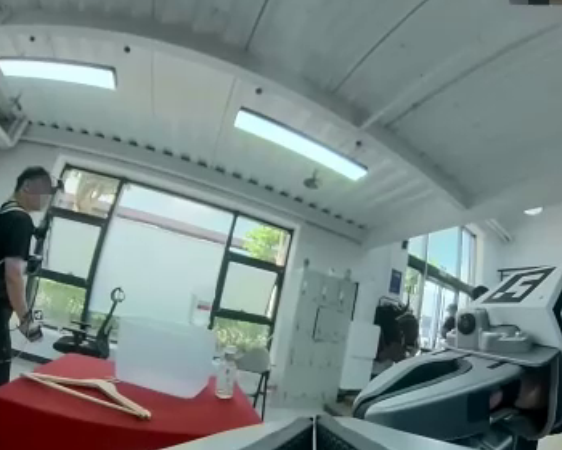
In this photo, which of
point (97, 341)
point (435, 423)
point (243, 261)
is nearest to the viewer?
point (435, 423)

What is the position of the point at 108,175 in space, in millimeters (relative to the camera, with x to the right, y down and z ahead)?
(-2514, -828, 3360)

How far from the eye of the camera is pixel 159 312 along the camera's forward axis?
3119 mm

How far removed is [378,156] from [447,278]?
12.370 ft

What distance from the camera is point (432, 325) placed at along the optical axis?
4120mm

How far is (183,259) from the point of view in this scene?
342.8cm

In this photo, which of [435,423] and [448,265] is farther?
[448,265]

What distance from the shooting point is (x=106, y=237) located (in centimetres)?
313.2

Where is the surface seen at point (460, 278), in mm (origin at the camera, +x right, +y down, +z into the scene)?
(3992, 1010, 4472)

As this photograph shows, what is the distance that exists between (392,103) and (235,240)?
2798 mm

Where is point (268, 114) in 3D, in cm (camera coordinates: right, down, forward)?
(-12.8, -106.3, 237.8)

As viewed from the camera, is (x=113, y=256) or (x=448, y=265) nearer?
(x=113, y=256)

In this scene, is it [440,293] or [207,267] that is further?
[440,293]

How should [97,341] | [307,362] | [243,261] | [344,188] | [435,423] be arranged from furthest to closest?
[243,261] → [344,188] → [307,362] → [97,341] → [435,423]

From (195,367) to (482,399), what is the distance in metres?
0.886

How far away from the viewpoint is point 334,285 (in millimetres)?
3260

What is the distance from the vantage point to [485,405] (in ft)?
0.276

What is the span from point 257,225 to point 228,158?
117.2cm

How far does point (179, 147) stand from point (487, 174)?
3.552 meters

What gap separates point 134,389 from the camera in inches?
26.47

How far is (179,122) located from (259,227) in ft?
6.185

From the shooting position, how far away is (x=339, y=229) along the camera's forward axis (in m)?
3.958

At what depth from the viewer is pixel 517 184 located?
186.9 cm
